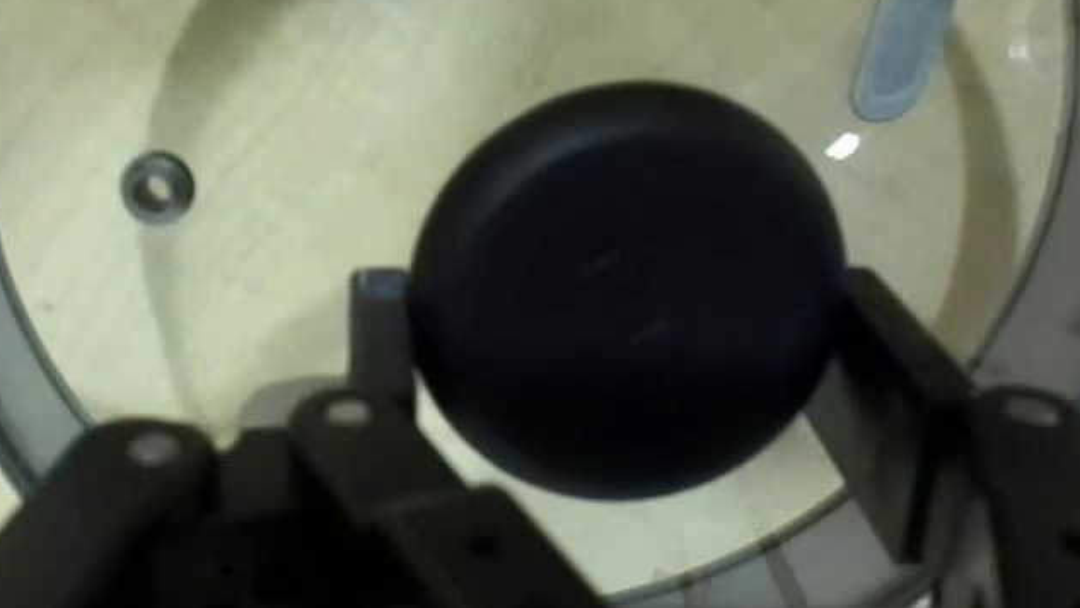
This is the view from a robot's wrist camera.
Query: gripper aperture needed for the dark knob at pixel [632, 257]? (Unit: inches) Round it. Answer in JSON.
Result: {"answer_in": 2}
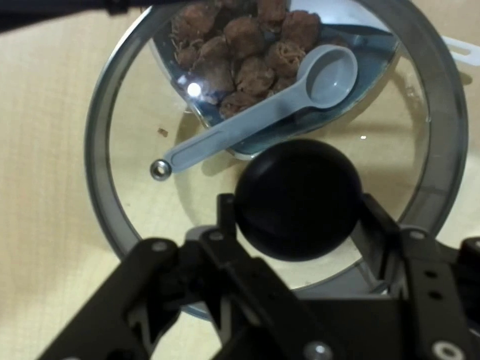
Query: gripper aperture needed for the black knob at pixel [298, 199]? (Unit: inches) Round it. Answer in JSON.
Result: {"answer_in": 2}
